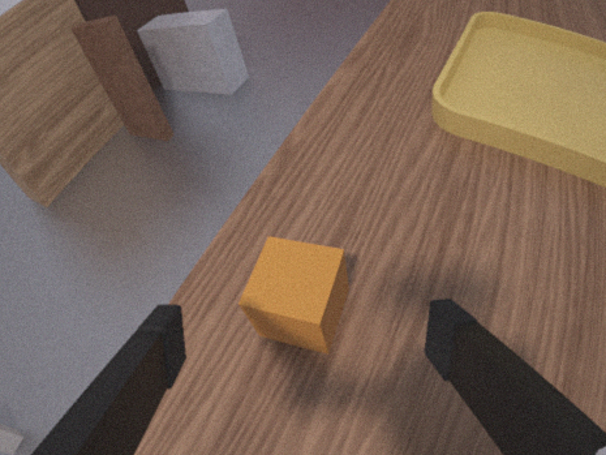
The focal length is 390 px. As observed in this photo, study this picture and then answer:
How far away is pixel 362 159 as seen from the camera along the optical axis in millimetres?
333

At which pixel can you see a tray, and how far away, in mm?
(561,104), 335 mm

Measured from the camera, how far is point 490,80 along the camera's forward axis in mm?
375

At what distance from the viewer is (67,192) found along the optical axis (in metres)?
1.813

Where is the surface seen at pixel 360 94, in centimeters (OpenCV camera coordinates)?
(6.3, -14.1, 39.4)

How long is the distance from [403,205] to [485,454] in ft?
0.616

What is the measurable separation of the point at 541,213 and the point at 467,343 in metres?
0.210

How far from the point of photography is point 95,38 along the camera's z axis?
145.0cm

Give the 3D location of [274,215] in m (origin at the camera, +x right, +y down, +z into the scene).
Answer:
(-0.023, -0.009, 0.310)

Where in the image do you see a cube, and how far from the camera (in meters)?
(297, 293), 0.209 meters

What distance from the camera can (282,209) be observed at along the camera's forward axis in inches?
12.32

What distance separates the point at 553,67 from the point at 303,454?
1.574 feet

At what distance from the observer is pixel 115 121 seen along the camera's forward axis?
6.680ft

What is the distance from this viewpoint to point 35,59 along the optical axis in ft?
4.767

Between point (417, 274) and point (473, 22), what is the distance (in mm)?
367

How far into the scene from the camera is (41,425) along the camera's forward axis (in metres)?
1.032
